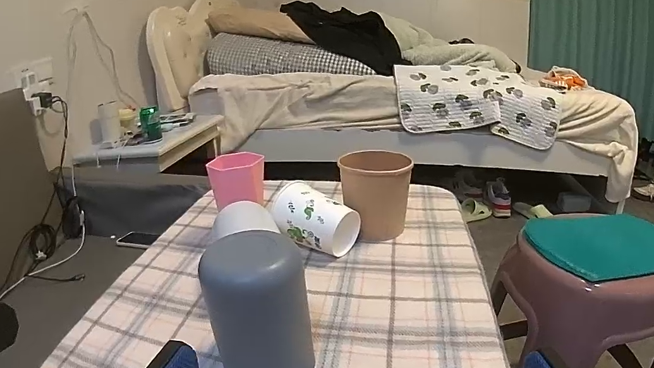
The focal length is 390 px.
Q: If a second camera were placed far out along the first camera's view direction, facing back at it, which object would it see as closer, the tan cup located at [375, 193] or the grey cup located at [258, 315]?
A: the tan cup
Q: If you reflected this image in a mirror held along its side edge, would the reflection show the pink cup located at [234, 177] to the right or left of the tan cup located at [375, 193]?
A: right
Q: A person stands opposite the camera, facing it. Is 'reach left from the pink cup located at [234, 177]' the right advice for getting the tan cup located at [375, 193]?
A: yes
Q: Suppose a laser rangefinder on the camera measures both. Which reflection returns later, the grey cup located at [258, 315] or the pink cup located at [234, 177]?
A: the pink cup
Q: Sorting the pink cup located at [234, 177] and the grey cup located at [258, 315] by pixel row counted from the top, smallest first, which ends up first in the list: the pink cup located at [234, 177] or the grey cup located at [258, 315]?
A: the pink cup
